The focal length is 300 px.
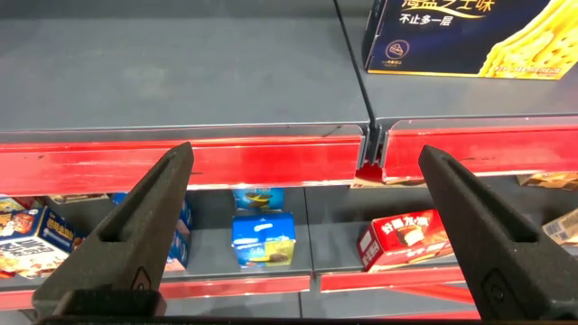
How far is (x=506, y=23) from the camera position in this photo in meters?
0.20

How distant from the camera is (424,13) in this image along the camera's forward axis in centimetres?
19.5

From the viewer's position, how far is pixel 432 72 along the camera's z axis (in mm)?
229

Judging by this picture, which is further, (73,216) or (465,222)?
(73,216)

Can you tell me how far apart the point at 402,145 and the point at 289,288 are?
1.297 ft

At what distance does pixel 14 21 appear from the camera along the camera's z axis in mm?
263

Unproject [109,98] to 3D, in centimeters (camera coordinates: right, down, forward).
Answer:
(-13.1, -4.6, 21.5)

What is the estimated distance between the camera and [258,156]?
8.15 inches

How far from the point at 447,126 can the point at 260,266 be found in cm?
39.7

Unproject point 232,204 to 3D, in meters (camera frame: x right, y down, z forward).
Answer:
(-0.109, 0.084, 0.583)

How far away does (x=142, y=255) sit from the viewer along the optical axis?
7.8 centimetres

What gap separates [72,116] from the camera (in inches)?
8.08

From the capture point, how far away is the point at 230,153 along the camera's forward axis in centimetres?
20.4

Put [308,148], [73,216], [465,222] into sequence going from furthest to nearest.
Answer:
[73,216], [308,148], [465,222]

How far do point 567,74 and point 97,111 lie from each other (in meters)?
0.36

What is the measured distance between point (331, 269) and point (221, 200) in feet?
0.81

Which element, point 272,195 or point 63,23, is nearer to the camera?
point 63,23

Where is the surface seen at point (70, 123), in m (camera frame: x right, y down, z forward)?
(-0.149, -0.027, 0.201)

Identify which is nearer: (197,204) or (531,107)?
(531,107)

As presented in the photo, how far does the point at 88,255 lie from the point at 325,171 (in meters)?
0.16

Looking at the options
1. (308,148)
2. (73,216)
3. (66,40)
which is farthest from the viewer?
(73,216)

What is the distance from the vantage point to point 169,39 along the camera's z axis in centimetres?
25.4

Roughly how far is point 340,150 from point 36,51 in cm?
26.1
